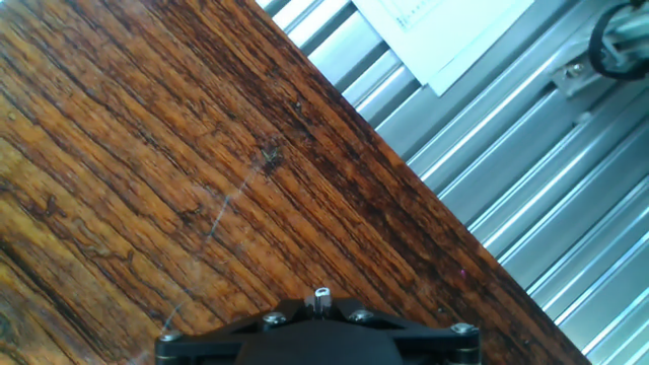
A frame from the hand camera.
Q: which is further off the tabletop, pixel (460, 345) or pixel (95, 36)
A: It's pixel (460, 345).
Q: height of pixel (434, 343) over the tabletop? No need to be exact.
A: It's 25 centimetres up.
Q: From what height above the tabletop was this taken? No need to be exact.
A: The camera is at 37 centimetres.
